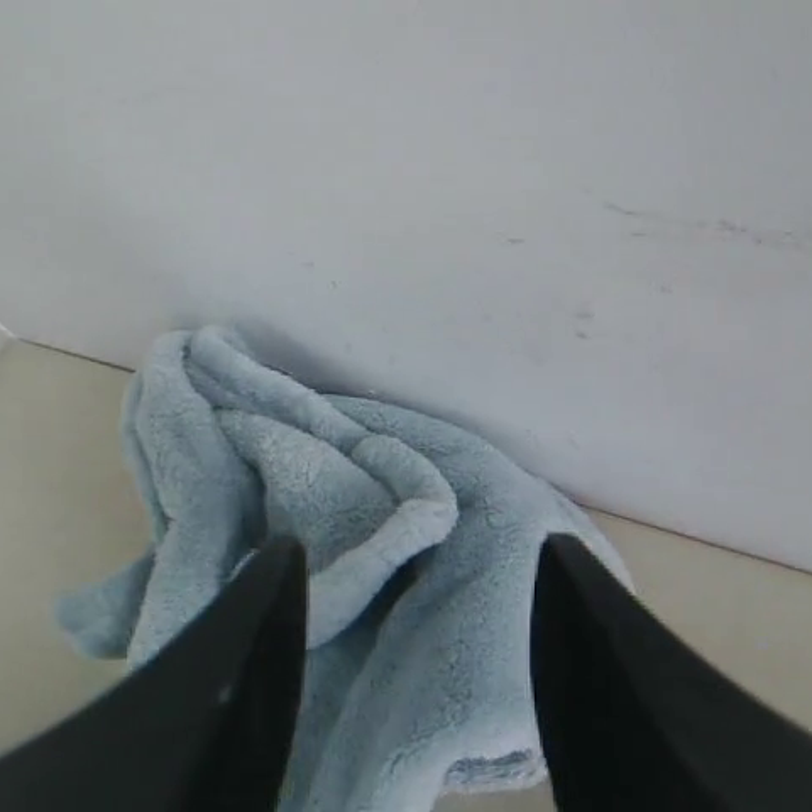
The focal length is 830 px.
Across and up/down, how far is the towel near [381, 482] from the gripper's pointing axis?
Left: 0.5 in; down: 2.7 in
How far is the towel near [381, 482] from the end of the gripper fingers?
Approximately 6.9 in
